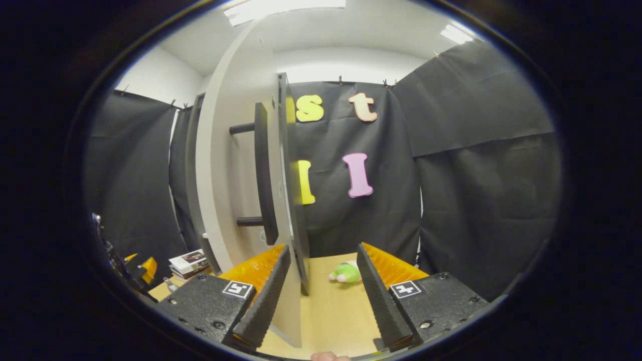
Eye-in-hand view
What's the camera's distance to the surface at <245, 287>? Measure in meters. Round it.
0.06 meters
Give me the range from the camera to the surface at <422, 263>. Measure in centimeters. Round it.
95 centimeters
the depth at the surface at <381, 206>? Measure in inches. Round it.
39 inches
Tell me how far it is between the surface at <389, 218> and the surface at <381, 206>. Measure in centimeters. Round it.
11 centimeters
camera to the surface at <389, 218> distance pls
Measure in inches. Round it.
39 inches
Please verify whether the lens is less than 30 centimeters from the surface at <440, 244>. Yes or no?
no
